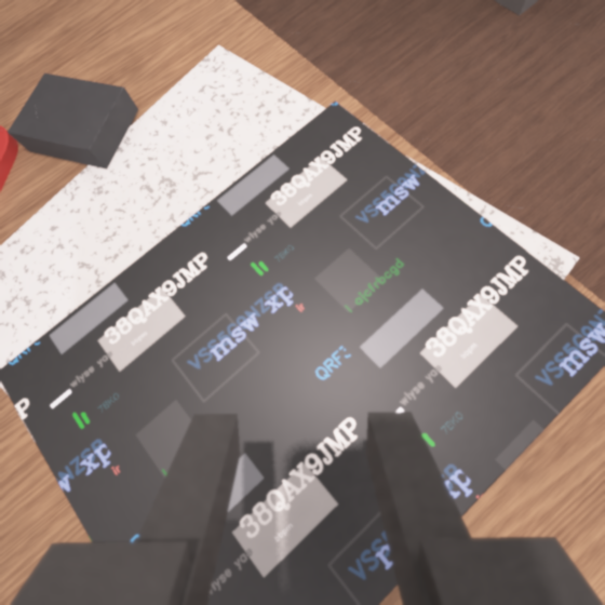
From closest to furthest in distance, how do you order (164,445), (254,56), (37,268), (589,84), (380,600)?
(380,600) < (164,445) < (37,268) < (254,56) < (589,84)

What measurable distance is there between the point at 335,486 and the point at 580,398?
0.504ft

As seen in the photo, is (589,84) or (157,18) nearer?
(157,18)

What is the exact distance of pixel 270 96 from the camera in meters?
0.304

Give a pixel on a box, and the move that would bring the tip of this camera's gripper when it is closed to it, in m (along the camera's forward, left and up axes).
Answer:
(303, 360), offset (0.073, 0.000, 0.009)

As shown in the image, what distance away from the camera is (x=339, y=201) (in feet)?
0.672

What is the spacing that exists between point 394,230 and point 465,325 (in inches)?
2.29

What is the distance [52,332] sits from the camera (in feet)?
0.652

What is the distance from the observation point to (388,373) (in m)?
0.175

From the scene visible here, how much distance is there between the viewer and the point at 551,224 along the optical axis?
0.980 metres

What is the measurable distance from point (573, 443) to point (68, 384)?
265mm

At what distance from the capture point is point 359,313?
0.185 meters

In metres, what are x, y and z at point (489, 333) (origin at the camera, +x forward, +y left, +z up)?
(0.176, -0.086, -0.014)

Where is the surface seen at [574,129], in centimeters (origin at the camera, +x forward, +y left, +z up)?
(105.8, -74.7, 47.7)

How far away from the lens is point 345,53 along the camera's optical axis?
1227mm

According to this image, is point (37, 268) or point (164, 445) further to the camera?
point (37, 268)

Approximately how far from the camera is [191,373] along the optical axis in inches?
7.26

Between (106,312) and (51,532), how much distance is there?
0.137 metres
